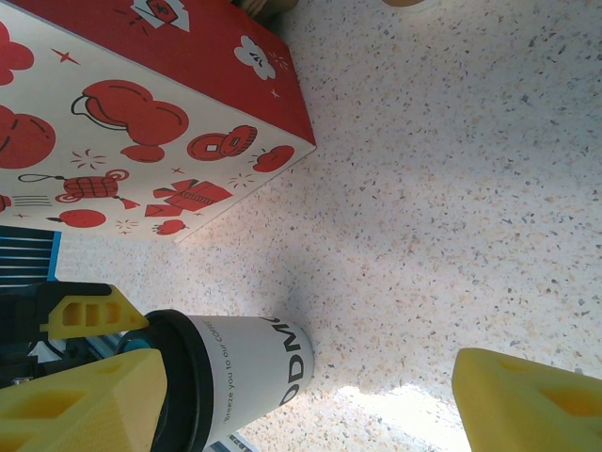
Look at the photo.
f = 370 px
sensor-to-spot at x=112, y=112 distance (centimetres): 21.0
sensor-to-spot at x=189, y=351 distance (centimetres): 19.4
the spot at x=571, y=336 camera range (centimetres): 17.9
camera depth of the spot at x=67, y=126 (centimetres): 21.0
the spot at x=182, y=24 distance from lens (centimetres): 22.4
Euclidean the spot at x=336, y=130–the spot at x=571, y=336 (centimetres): 19.8
